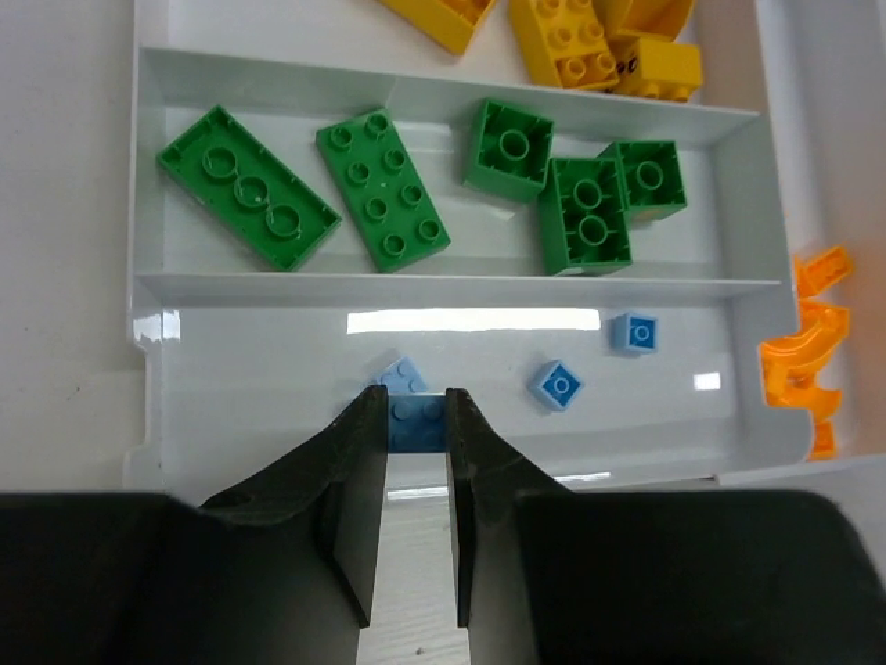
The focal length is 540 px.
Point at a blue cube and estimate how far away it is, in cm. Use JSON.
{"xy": [634, 335], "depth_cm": 23.8}
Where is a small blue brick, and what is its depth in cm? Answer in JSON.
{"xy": [555, 387], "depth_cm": 22.5}
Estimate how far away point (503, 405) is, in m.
0.230
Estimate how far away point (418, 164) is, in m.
0.233
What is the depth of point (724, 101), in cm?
26.4
